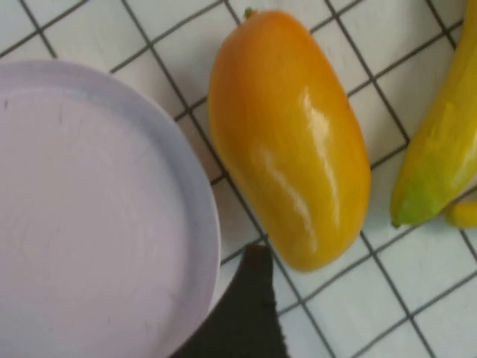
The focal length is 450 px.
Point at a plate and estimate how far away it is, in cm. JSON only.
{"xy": [109, 249], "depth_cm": 24.6}
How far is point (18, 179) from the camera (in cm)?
24.7
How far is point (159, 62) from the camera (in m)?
0.25
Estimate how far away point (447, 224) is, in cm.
24.4
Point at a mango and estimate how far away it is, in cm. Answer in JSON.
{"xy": [285, 132], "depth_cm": 19.0}
